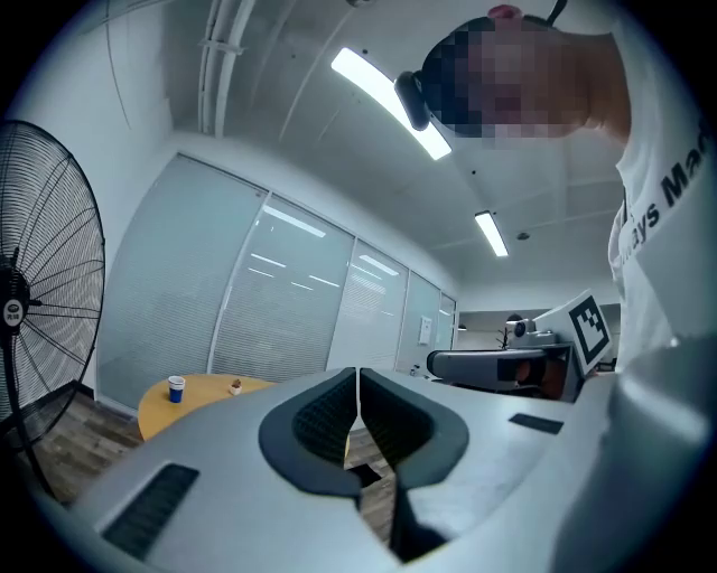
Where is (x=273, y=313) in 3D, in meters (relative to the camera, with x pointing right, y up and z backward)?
(-0.794, -0.248, -1.488)

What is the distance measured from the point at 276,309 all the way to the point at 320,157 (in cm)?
204.1

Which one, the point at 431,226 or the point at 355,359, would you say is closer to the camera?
the point at 355,359

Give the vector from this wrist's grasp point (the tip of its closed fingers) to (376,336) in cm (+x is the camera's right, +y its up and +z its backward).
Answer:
(24.5, -60.7, -211.9)

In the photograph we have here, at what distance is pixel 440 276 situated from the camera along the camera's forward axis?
3.50m

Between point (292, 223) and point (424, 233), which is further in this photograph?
point (424, 233)

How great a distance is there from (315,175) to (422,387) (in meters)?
2.38

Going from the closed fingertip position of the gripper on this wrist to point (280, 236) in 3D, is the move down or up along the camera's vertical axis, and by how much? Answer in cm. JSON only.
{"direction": "up", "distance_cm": 56.9}

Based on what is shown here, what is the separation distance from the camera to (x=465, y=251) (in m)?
3.83

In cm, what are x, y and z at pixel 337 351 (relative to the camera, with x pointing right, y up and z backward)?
(-23.4, -73.8, -185.5)

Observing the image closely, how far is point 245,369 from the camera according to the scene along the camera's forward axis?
1271mm

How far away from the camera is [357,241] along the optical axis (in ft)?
7.16

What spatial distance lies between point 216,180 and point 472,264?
17.589 feet

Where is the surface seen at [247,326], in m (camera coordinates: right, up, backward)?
(-0.990, -0.345, -1.331)

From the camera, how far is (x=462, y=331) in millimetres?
4638

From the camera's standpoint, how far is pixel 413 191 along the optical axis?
2.64 metres

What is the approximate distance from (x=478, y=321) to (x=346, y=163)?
497.5cm

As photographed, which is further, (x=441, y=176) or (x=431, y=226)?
(x=431, y=226)

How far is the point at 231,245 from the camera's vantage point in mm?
1290

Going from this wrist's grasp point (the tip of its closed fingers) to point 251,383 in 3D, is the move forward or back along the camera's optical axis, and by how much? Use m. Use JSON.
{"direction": "forward", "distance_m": 0.876}

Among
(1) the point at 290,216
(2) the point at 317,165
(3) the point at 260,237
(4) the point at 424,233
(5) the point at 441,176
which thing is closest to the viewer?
(3) the point at 260,237

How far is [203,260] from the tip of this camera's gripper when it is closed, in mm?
1703

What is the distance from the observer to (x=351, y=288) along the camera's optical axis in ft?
6.73

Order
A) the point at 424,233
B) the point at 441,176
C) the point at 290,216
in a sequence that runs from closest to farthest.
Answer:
the point at 290,216 < the point at 441,176 < the point at 424,233

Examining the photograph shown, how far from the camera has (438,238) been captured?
138.52 inches

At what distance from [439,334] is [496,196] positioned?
2.90m

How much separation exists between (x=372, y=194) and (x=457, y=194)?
149.6 cm
